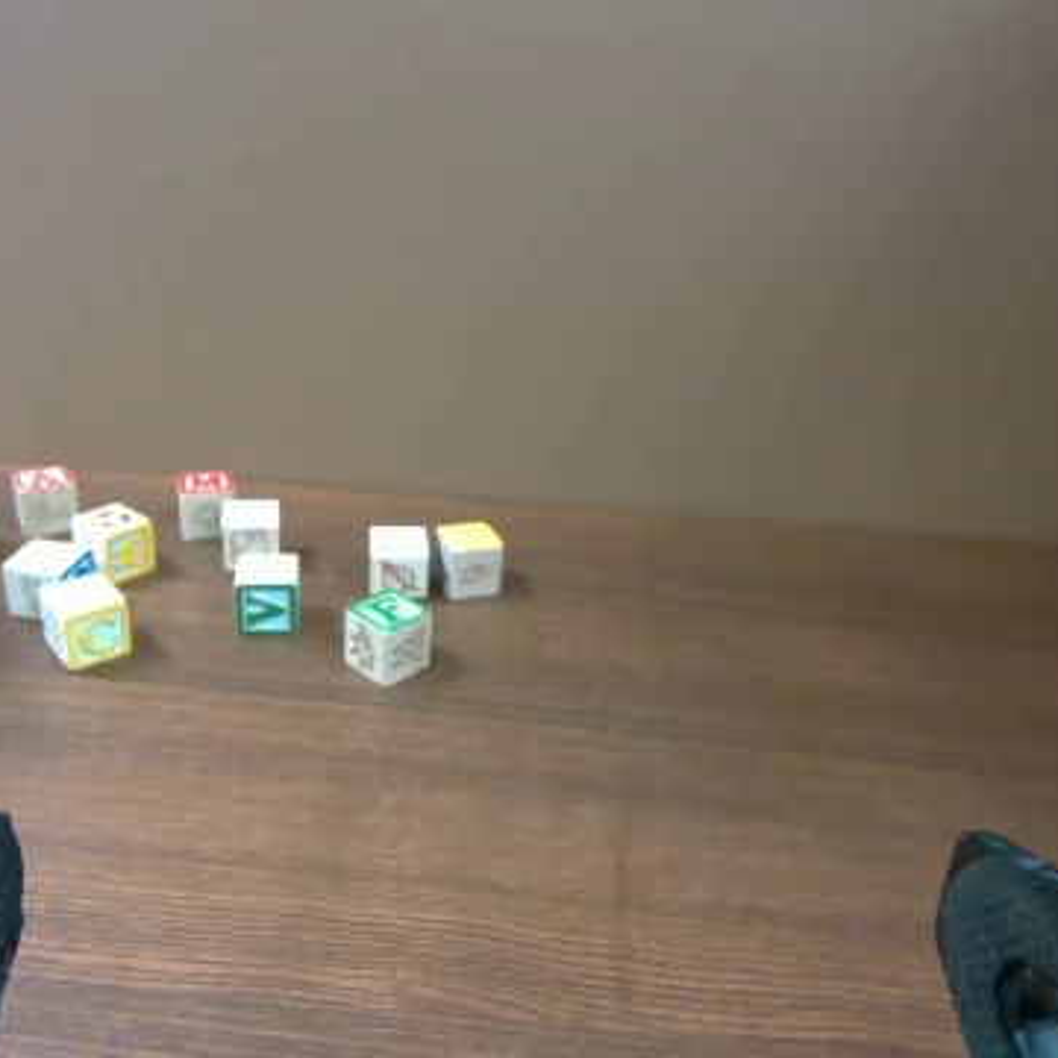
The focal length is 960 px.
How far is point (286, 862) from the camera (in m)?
0.34
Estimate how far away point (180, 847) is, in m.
0.34
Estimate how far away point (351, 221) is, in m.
0.57
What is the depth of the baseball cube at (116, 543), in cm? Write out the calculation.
Real size ≈ 4.3 cm
Opposite edges: (104, 506), (129, 581)
Size in pixels = √((129 - 104)² + (581 - 506)²) = 79 px
Distance = focal length · real size / size in pixels = 960 · 4.3 / 79 = 52.3 cm
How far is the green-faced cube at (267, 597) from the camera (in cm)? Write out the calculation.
Real size ≈ 3.9 cm
Opposite edges: (267, 553), (267, 633)
Size in pixels = 633 - 553 = 80 px
Distance = focal length · real size / size in pixels = 960 · 3.9 / 80 = 46.8 cm
